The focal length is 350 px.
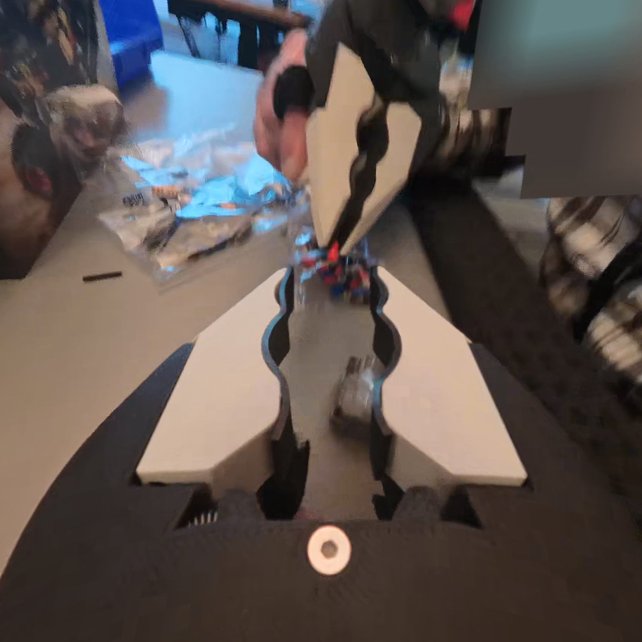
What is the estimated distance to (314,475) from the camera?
0.194 metres

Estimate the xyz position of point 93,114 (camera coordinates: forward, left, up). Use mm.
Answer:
(255, 165, 151)

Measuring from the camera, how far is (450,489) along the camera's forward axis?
6.3 cm

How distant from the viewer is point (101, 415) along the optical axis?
0.195 metres

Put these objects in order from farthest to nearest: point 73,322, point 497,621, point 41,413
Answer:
1. point 73,322
2. point 41,413
3. point 497,621

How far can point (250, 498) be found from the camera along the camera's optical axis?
61 mm

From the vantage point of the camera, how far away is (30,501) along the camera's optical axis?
166 millimetres

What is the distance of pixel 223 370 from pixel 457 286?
0.258 m

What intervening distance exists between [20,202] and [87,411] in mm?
150

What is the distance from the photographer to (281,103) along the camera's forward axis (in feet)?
0.613

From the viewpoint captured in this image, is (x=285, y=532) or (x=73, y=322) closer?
(x=285, y=532)

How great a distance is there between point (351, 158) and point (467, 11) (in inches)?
4.49

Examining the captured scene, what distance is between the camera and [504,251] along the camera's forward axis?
0.340 meters

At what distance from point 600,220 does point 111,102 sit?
1.287 feet

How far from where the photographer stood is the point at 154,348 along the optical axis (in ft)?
0.741

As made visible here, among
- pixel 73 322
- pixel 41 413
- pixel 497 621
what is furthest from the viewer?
pixel 73 322

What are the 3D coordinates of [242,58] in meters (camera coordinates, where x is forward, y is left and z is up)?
(1.535, 0.348, 1.180)

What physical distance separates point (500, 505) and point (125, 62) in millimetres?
579

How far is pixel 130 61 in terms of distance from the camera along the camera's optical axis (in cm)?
44.0

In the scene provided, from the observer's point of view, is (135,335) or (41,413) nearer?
(41,413)

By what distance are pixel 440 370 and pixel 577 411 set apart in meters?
0.206

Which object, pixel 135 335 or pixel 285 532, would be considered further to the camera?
pixel 135 335

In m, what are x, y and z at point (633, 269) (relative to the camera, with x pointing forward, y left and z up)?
(0.237, -0.221, 0.037)
